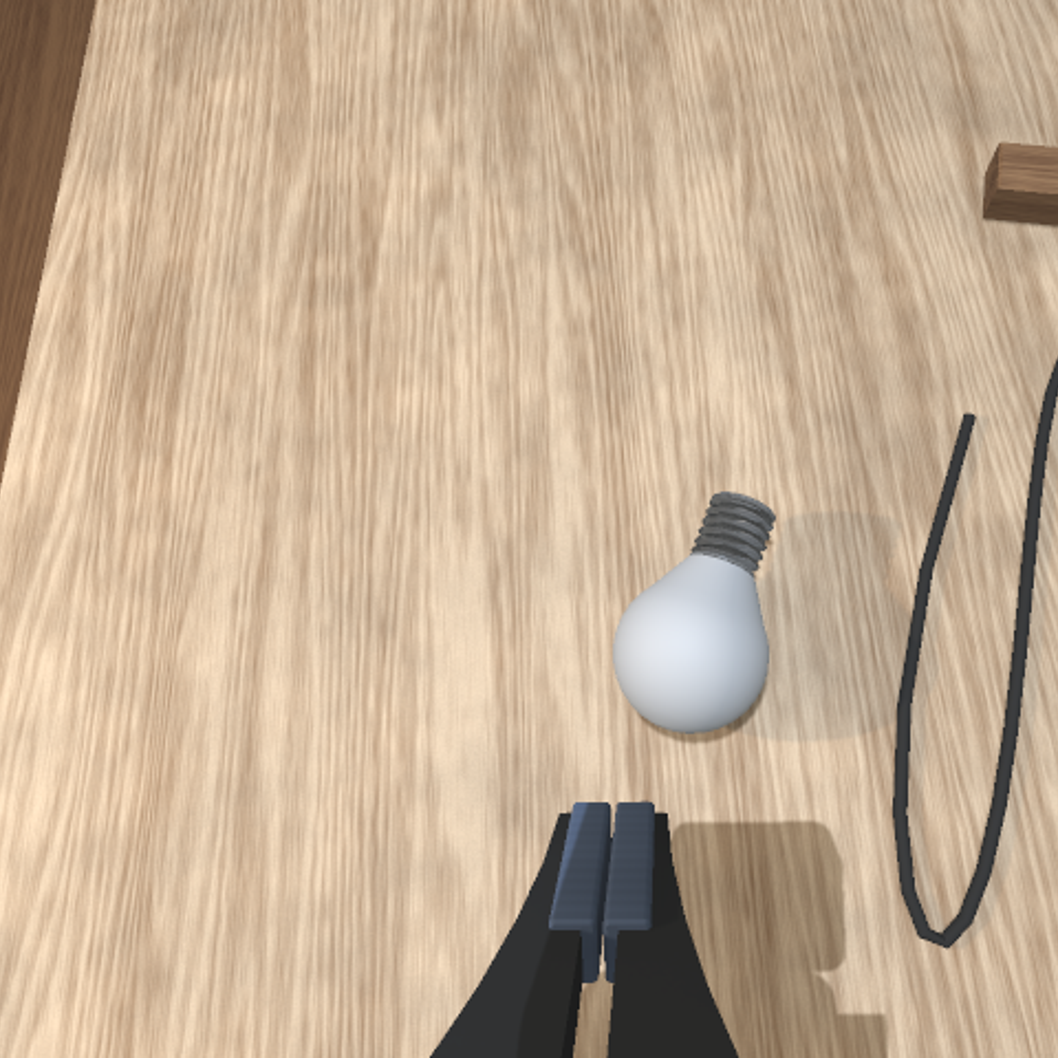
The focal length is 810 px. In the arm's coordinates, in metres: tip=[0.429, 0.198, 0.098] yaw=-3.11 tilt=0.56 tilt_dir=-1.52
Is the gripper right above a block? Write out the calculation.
Block: pixel (1037, 184)
Where the gripper would land: (656, 817)
Offset right in the image ≈ 0.167 m
Offset up in the image ≈ 0.256 m
Image right, in the arm's axes = (cos(yaw), sin(yaw)) = (cos(-3.11), sin(-3.11)) = (-1.000, -0.032)
Image up, in the arm's axes = (-sin(yaw), cos(yaw)) = (0.032, -1.000)
Move = offset right × image right + offset up × image up = 0.167 × (-1.000, -0.032) + 0.256 × (0.032, -1.000) = (-0.159, -0.261) m
Goal = tip + move = (0.429, 0.198) + (-0.159, -0.261) = (0.270, -0.063) m
Length of the move = √((-0.159)² + (-0.261)²) = 0.306 m
Lined up (within 0.02 m)? 0.306 ≥ 0.02, so no
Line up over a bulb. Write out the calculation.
Bulb: pixel (702, 627)
Where the gripper would land: (656, 817)
Offset right in the image ≈ 0.017 m
Offset up in the image ≈ 0.057 m
Image right, in the arm's axes = (cos(yaw), sin(yaw)) = (cos(-3.11), sin(-3.11)) = (-1.000, -0.032)
Image up, in the arm's axes = (-sin(yaw), cos(yaw)) = (0.032, -1.000)
Move = offset right × image right + offset up × image up = 0.017 × (-1.000, -0.032) + 0.057 × (0.032, -1.000) = (-0.015, -0.058) m
Goal = tip + move = (0.429, 0.198) + (-0.015, -0.058) = (0.414, 0.140) m
Length of the move = √((-0.015)² + (-0.058)²) = 0.060 m
Lined up before the move (within 0.02 m)? 0.060 ≥ 0.02, so no
